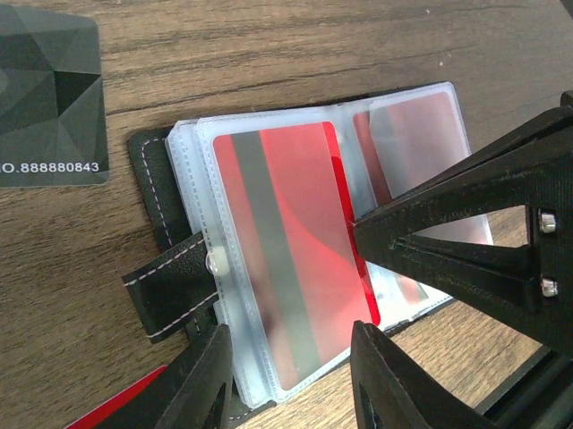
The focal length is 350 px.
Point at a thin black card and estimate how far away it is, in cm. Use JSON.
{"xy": [52, 111], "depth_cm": 10.5}
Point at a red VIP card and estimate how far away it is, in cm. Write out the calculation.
Location: (281, 173)
Opposite edges: (271, 129), (332, 359)
Size in pixels = √((332 − 271)² + (359 − 129)²) = 238 px
Physical size ≈ 8.4 cm
Depth = focal length × physical size / size in pixels = 350 × 8.4 / 238 = 12.4 cm
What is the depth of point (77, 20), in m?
0.110
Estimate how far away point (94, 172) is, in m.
0.109
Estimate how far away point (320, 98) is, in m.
0.147
